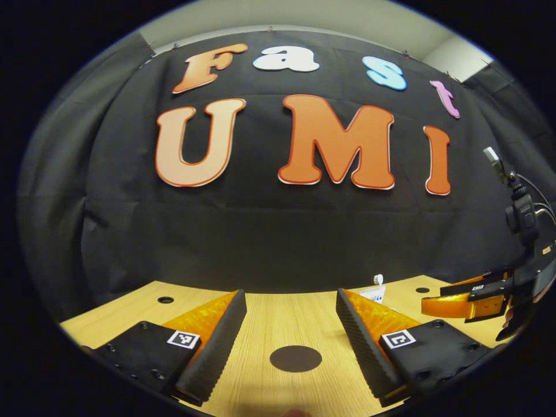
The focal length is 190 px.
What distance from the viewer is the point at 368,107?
47.9 cm

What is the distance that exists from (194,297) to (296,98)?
2.572ft

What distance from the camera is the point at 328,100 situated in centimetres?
47.9

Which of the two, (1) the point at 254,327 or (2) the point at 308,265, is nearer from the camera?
(1) the point at 254,327

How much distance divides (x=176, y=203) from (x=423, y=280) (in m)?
0.981

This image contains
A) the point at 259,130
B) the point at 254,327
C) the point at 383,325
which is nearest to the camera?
the point at 383,325

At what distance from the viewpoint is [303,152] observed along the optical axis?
49.2cm

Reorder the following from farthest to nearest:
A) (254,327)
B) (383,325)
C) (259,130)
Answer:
1. (259,130)
2. (254,327)
3. (383,325)

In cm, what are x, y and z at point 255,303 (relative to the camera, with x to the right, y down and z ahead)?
(-7.4, 33.3, 50.1)

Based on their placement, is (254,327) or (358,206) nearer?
(254,327)

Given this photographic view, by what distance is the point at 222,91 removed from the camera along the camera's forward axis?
0.481 metres

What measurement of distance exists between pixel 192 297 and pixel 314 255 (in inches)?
16.93

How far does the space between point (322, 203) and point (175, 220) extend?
45.5 centimetres

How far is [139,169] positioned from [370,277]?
2.992ft

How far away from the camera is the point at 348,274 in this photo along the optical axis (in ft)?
1.803

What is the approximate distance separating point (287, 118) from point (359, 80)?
0.347 metres

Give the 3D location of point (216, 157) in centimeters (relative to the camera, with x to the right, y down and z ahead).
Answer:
(-17.4, -16.3, 48.9)

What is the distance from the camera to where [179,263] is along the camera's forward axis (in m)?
0.535

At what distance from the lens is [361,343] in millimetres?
67

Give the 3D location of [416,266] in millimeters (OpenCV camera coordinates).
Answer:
(551, 265, 558)

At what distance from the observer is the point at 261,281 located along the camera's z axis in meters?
0.551

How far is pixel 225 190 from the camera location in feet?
1.663
